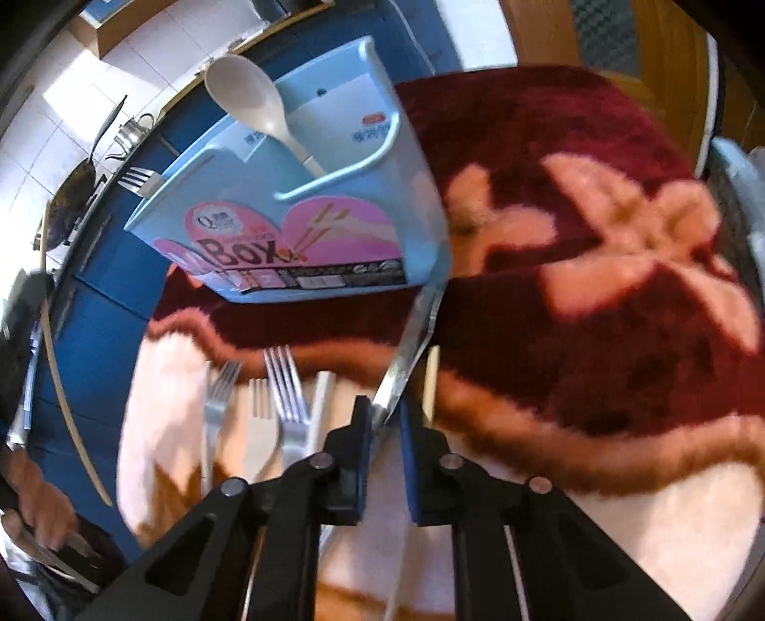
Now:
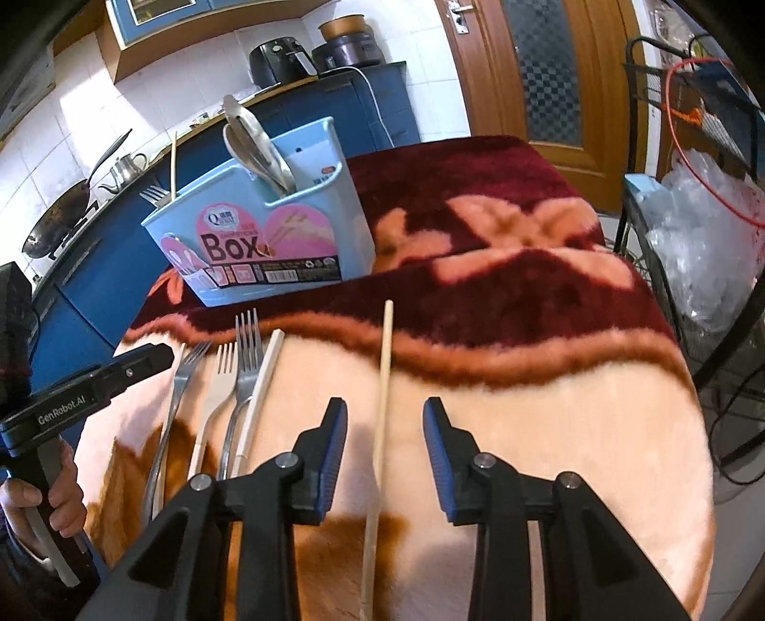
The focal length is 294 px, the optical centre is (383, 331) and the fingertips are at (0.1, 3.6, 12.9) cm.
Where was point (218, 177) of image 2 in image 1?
[194, 166]
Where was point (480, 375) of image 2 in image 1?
[598, 478]
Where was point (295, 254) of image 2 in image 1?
[337, 259]
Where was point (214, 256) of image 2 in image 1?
[223, 261]
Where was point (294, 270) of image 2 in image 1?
[337, 275]
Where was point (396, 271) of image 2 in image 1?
[489, 279]
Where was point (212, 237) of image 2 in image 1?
[212, 242]
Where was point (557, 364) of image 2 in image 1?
[676, 465]
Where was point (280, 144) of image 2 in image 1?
[295, 85]
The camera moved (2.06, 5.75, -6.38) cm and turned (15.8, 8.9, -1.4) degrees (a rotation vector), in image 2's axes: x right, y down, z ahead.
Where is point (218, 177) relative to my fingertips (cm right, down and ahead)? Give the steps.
Same point in image 1: (194, 166)
Lens distortion: too large to triangulate
Estimated depth ≈ 14.9 cm
Right of the camera ≈ -10.7 cm
Down from the camera ≈ -10.0 cm
Offset = (right, down, depth) - fingertips = (-10.7, -10.0, 14.9) - (0.1, 3.6, 12.9) = (-10.8, -13.6, 2.0) cm
Between the fingers? no
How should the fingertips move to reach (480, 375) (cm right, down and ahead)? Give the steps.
Same point in image 1: (598, 478)
Lens distortion: too large to triangulate
Estimated depth ≈ 13.7 cm
Right of the camera ≈ 4.8 cm
Down from the camera ≈ 2.1 cm
Offset = (right, down, depth) - fingertips = (4.8, 2.1, 13.7) - (0.1, 3.6, 12.9) = (4.7, -1.5, 0.8) cm
Between the fingers? maybe
